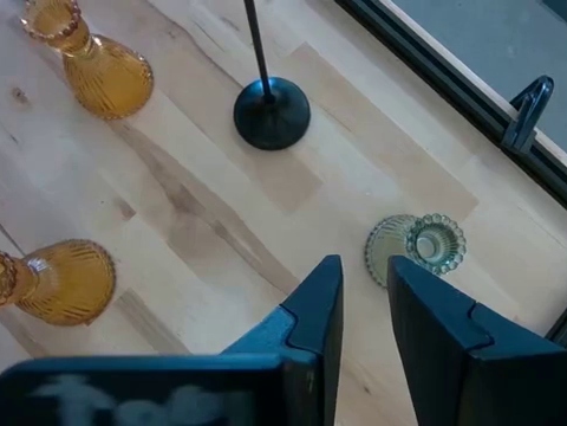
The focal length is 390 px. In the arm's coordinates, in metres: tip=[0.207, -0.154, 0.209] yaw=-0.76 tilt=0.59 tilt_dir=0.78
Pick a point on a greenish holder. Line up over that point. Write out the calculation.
Greenish holder: pixel (416, 247)
Spot straight below the gripper: (344, 295)
Gap right in the image ≈ 0.044 m
Gap up in the image ≈ 0.028 m
Image right, in the arm's axes = (cos(yaw), sin(yaw)) = (cos(-0.76), sin(-0.76)) = (0.725, -0.689)
Image up, in the arm's axes = (-sin(yaw), cos(yaw)) = (0.689, 0.725)
Move = gap right · image right + gap up · image up = 0.044 · (0.725, -0.689) + 0.028 · (0.689, 0.725) = (0.051, -0.010) m
Target = tip + move = (0.207, -0.154) + (0.051, -0.010) = (0.258, -0.164) m
Length of the move = √(0.051² + (-0.010)²) = 0.052 m
Lined up before the move (within 0.02 m)? 0.052 ≥ 0.02, so no
